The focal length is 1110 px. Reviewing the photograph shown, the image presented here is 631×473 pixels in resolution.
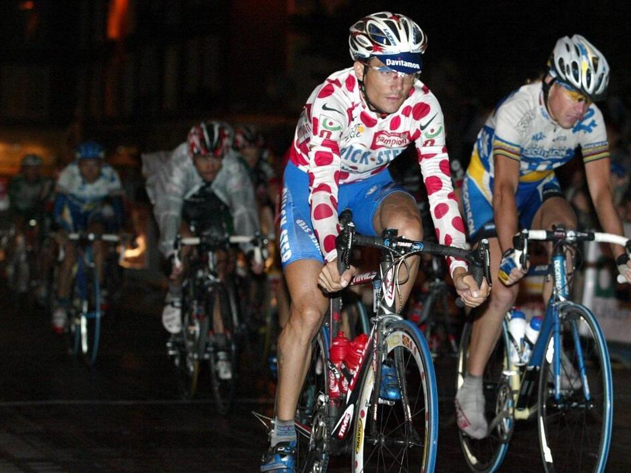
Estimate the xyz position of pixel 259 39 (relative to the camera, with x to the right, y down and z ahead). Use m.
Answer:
(-2.03, -7.20, 40.64)

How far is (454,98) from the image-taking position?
752 inches

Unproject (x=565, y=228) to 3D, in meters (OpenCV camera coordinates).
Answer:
(1.38, -0.04, 6.14)

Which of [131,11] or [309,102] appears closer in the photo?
[309,102]

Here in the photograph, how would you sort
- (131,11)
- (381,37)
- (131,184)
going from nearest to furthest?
(381,37) < (131,184) < (131,11)

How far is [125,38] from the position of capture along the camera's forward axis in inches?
2140

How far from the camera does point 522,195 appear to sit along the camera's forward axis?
7.20 meters

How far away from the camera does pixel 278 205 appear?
6.91m

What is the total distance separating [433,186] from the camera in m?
5.48

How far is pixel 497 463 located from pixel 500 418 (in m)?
0.26

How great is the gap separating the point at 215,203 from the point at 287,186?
3908mm

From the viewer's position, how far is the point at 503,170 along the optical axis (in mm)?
6408

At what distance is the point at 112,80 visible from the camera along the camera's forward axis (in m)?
57.9

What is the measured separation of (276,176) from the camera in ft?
44.2

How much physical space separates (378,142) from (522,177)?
1.65m

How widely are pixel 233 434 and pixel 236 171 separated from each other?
282 centimetres

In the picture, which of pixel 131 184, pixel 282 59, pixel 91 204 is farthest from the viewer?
pixel 282 59

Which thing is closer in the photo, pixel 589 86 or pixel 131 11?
pixel 589 86

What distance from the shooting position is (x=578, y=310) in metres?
5.83

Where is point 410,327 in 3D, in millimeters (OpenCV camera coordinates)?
(406, 388, 4763)

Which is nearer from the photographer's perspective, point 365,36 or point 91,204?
point 365,36

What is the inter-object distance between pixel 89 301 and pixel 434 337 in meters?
3.53

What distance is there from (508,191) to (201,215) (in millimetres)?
3936
